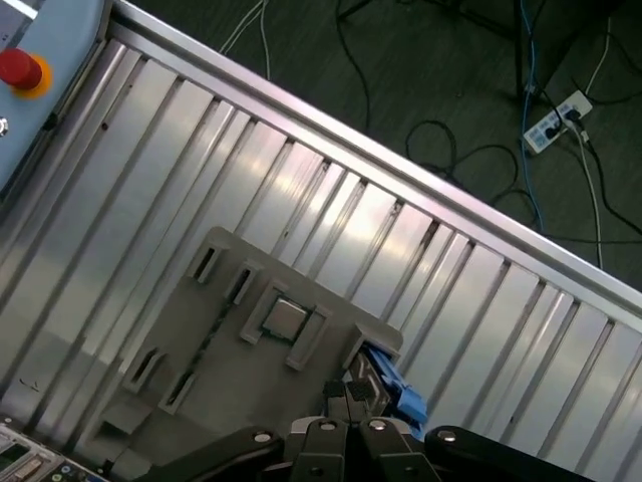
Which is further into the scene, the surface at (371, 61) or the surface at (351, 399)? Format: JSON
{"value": "surface at (371, 61)"}
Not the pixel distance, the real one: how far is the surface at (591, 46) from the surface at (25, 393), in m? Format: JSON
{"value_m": 1.62}
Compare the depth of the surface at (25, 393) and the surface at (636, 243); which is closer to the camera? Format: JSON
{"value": "surface at (25, 393)"}
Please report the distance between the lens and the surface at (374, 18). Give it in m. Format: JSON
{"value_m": 1.24}
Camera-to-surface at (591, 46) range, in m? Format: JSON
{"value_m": 1.24}
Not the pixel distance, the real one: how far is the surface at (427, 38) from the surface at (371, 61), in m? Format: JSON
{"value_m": 0.19}
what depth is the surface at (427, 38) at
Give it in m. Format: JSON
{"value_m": 1.24}
